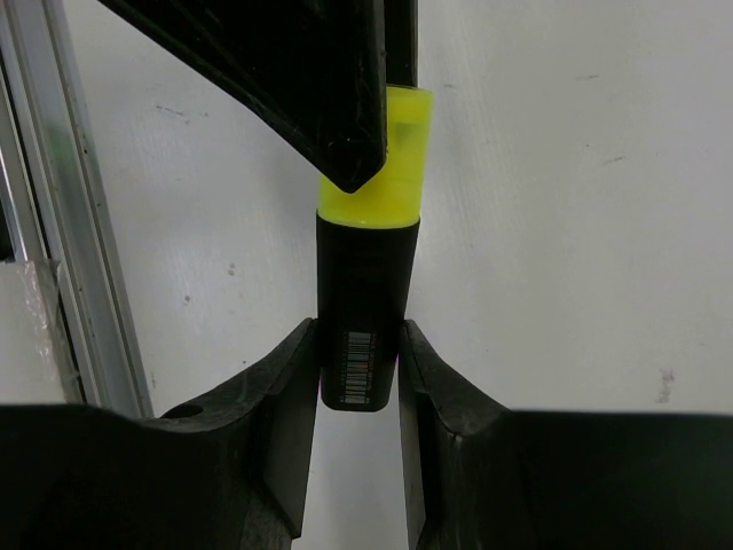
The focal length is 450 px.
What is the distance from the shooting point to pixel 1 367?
0.333 m

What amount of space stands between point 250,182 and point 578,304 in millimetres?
262

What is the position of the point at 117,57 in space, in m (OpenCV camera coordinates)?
(-0.195, -0.161, 0.334)

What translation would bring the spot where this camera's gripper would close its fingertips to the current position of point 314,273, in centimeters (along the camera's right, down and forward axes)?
(-4.1, -1.8, 18.7)

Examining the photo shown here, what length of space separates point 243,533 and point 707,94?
16.17 inches

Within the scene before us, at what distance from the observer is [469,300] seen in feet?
1.100

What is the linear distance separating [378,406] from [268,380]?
71 mm

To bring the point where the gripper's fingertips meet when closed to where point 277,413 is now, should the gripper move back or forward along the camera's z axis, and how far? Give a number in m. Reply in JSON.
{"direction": "back", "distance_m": 0.070}

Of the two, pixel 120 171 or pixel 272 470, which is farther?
pixel 120 171

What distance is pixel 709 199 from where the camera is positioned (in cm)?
33.2

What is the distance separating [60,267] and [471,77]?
0.348 meters

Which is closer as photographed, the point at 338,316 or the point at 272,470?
the point at 272,470

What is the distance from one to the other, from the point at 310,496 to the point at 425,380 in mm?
295

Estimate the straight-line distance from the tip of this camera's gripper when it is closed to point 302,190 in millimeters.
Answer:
207

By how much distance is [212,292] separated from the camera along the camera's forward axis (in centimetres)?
33.7

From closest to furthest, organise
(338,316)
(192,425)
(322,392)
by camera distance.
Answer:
(192,425), (338,316), (322,392)

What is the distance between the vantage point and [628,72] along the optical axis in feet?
1.084

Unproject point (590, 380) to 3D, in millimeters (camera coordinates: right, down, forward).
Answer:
(161, 82, 336)

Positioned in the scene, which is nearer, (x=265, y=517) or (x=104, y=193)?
(x=265, y=517)

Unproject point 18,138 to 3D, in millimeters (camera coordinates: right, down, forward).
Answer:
(-277, -104, 344)

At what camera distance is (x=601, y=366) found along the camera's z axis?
0.336m

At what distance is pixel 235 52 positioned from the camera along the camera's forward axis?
0.085 m

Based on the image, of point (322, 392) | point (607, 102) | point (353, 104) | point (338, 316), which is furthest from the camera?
point (607, 102)

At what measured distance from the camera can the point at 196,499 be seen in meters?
0.053

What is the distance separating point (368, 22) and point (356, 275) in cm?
6.3

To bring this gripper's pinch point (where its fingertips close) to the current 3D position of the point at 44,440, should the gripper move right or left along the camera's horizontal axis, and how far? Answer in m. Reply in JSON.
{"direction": "left", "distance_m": 0.018}

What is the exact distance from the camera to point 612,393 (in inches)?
13.23
